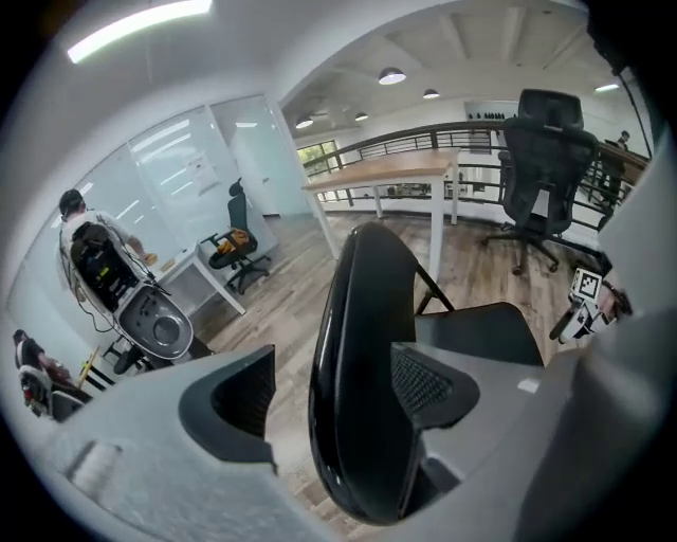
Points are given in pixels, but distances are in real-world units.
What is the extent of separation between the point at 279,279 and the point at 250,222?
1162 mm

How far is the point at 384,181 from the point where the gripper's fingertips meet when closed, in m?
0.864

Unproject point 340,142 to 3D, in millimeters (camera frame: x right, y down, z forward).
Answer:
(121, -5920, 6491)

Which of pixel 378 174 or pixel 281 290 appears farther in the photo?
pixel 281 290

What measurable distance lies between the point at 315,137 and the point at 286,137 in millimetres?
4406

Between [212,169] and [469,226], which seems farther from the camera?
[212,169]

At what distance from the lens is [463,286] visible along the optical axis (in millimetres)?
913

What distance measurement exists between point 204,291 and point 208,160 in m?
1.828

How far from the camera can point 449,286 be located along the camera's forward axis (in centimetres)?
95.5

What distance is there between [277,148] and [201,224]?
1796mm

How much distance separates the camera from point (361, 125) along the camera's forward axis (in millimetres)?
5479

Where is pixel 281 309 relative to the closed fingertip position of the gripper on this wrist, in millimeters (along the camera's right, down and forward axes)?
(-493, 322, 1216)

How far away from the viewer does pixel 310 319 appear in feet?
3.764

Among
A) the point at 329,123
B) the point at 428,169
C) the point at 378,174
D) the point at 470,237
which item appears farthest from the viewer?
the point at 329,123

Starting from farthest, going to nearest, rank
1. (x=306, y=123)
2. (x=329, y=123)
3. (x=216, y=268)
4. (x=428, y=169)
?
1. (x=329, y=123)
2. (x=306, y=123)
3. (x=216, y=268)
4. (x=428, y=169)

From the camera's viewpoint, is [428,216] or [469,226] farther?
[428,216]

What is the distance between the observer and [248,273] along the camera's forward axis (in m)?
2.088

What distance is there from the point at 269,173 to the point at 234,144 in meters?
0.992

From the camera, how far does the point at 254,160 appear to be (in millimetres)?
2641

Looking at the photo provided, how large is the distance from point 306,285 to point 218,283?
2.639ft

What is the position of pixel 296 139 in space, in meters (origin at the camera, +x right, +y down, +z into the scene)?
(-1.470, -4.598, 4.776)

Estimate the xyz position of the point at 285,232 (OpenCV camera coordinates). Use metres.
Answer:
(-0.999, -0.654, 2.929)

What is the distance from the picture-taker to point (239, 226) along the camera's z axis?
1712 mm

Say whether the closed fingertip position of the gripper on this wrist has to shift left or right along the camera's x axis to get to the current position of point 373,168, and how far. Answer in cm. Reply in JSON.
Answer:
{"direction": "right", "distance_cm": 21.9}

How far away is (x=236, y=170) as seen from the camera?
1.822m

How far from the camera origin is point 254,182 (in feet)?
10.333

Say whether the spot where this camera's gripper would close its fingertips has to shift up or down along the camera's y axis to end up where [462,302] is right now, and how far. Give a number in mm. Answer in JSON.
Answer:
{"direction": "down", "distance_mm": 168}
